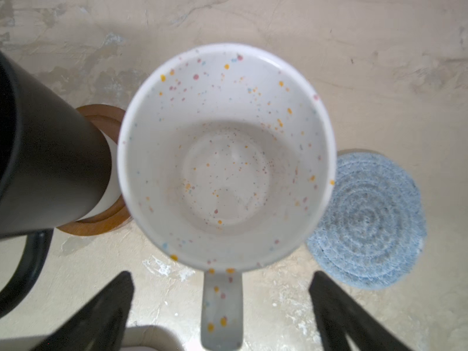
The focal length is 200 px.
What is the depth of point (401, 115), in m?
0.187
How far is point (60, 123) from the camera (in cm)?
9.4
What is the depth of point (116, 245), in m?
0.175
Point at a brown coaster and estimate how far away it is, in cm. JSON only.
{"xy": [99, 220], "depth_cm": 16.8}
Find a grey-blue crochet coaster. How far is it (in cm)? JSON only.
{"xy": [370, 218], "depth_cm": 16.9}
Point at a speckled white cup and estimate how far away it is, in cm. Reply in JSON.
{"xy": [227, 158], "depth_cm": 17.6}
